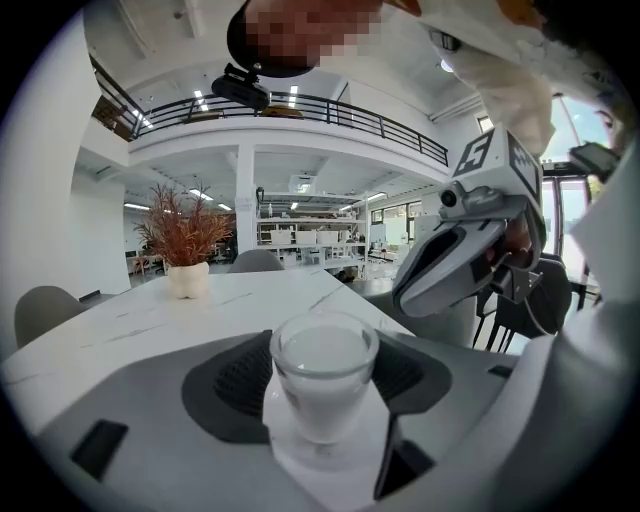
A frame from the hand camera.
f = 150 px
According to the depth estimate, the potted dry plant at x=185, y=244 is 0.26 meters from the camera.
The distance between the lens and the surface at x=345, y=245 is 2.63 meters.
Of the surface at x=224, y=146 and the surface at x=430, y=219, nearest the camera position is the surface at x=224, y=146.
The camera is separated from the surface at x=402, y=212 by 5.12 meters.
